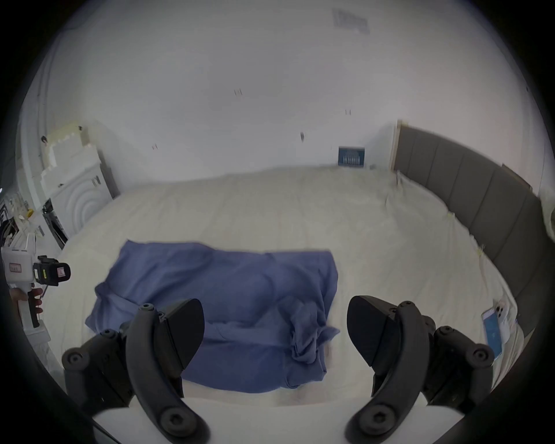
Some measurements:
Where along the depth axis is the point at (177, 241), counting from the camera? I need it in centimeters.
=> approx. 43.9 cm
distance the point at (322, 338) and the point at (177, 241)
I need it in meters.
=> approx. 0.456 m
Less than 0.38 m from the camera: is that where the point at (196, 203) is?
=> nope
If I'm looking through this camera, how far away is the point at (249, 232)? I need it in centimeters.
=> approx. 46.0 cm
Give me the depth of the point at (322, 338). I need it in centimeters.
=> approx. 21.7 cm
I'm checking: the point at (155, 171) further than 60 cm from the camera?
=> yep
